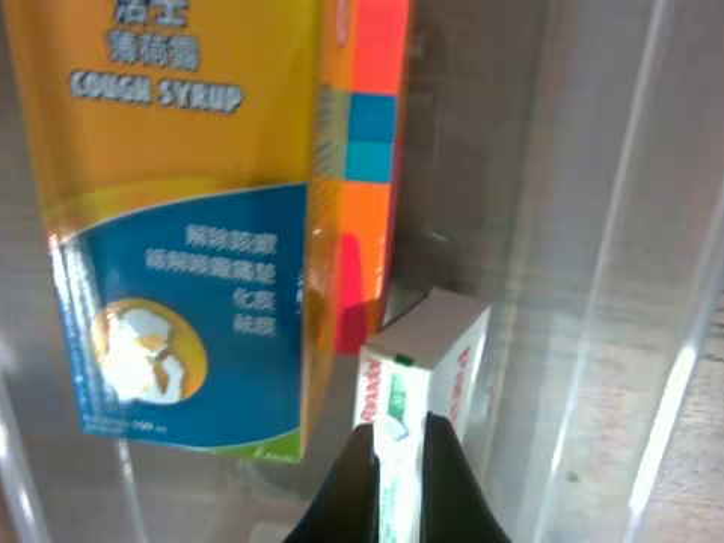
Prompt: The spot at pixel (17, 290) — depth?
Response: 21.0 cm, roughly.

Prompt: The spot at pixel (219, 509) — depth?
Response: 24.3 cm, roughly.

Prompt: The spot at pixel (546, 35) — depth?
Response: 15.0 cm, roughly.

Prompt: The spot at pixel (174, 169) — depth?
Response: 9.1 cm, roughly.

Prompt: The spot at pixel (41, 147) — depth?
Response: 9.4 cm, roughly.

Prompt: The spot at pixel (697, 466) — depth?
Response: 20.2 cm, roughly.

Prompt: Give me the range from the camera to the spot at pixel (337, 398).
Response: The depth is 20.9 cm.

